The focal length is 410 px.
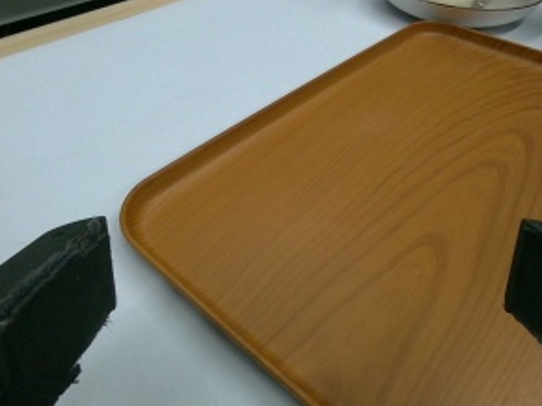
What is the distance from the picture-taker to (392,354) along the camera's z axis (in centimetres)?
17.4

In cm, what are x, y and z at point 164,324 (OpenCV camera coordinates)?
(-4.9, 5.6, 18.5)

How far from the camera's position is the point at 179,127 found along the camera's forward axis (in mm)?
293

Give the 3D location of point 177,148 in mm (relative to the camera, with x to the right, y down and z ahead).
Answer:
(-64, -38, 278)

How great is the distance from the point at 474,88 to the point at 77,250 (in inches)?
13.48

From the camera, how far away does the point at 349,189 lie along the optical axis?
0.805ft

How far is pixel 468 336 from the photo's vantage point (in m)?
0.181

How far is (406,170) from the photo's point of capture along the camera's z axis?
258 mm

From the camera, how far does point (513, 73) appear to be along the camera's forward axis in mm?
351

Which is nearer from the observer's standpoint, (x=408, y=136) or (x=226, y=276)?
(x=226, y=276)

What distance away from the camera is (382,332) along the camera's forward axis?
18.2 centimetres

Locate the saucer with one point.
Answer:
(462, 0)

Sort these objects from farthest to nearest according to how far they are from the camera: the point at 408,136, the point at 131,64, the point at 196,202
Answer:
the point at 131,64 → the point at 408,136 → the point at 196,202

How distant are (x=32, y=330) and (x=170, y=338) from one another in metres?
0.127

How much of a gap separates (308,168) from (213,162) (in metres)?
0.061

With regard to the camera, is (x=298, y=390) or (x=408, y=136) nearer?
(x=298, y=390)

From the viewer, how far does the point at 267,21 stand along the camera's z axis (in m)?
0.430
